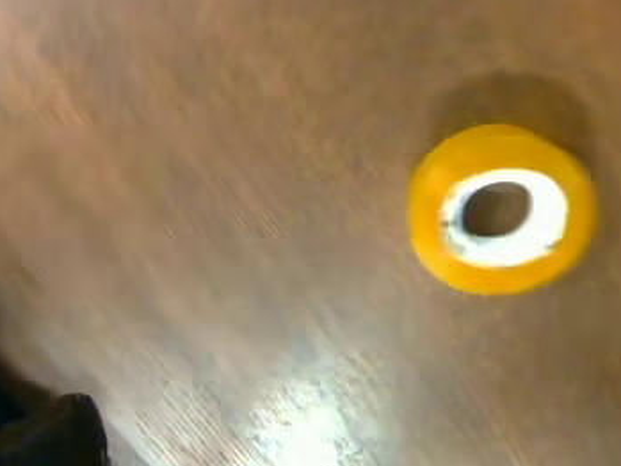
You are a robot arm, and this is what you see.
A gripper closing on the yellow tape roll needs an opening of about 6 centimetres.
